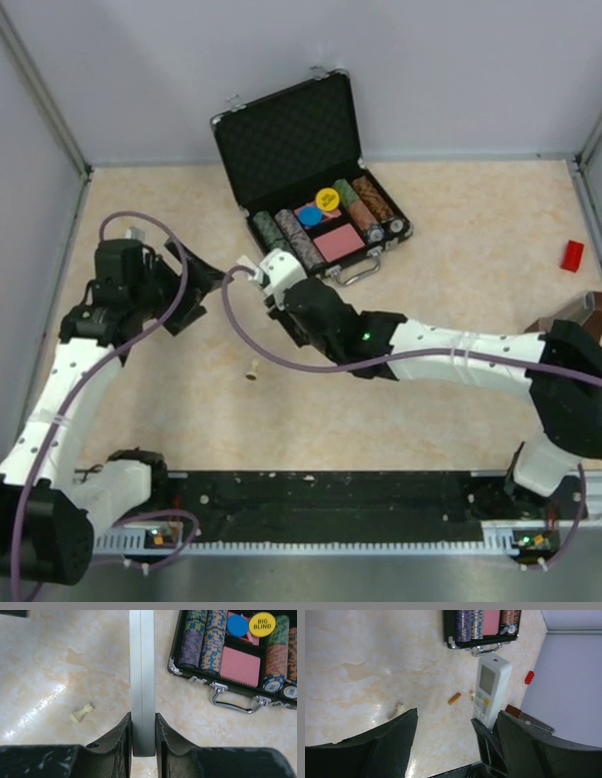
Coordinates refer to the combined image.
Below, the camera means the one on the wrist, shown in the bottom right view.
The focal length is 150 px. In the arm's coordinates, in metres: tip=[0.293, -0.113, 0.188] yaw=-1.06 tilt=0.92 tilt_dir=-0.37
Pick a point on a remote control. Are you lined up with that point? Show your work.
Remote control: pixel (490, 689)
Where the gripper would land if it went straight down: (384, 681)
Gap right in the image ~ 0.061 m
Gap up in the image ~ 0.012 m (measured in the arm's xy plane; from this camera angle, the point appears below the landing spot)
Image right, in the arm's axes = (cos(yaw), sin(yaw)) = (cos(-1.06), sin(-1.06)) = (0.489, -0.872)
Image up, in the arm's axes = (-sin(yaw), cos(yaw)) = (0.872, 0.489)
Move = gap right * image right + gap up * image up = 0.061 * (0.489, -0.872) + 0.012 * (0.872, 0.489) = (0.040, -0.047) m
New position = tip + move = (0.293, -0.113) + (0.040, -0.047) = (0.333, -0.160) m
Distance to move = sqrt(0.040**2 + (-0.047)**2) = 0.062 m
Lined up (within 0.02 m)? 0.062 >= 0.02, so no
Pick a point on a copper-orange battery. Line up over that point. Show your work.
Copper-orange battery: pixel (455, 698)
Where the gripper would land if it went straight down: (384, 681)
Gap right in the image ~ 0.171 m
Gap up in the image ~ -0.079 m
Image right, in the arm's axes = (cos(yaw), sin(yaw)) = (cos(-1.06), sin(-1.06)) = (0.489, -0.872)
Image up, in the arm's axes = (-sin(yaw), cos(yaw)) = (0.872, 0.489)
Move = gap right * image right + gap up * image up = 0.171 * (0.489, -0.872) + (-0.079) * (0.872, 0.489) = (0.015, -0.188) m
New position = tip + move = (0.293, -0.113) + (0.015, -0.188) = (0.308, -0.301) m
Distance to move = sqrt(0.015**2 + (-0.188)**2) = 0.189 m
Lined up to begin with (within 0.02 m)? 0.189 >= 0.02, so no
